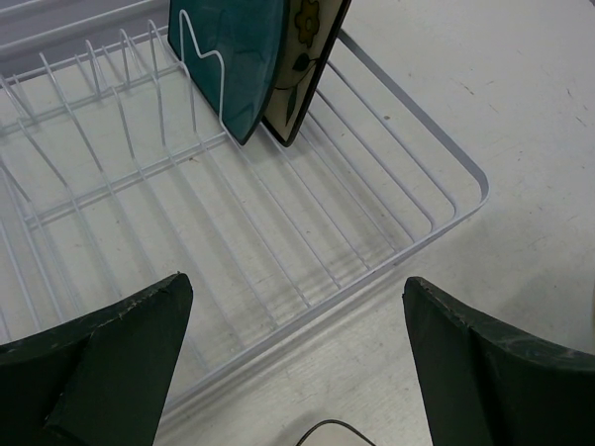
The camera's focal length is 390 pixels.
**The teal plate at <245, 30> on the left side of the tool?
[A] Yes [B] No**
A

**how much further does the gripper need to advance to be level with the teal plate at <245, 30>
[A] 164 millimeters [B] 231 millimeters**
B

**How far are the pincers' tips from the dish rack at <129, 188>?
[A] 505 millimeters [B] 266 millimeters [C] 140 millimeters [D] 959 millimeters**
B

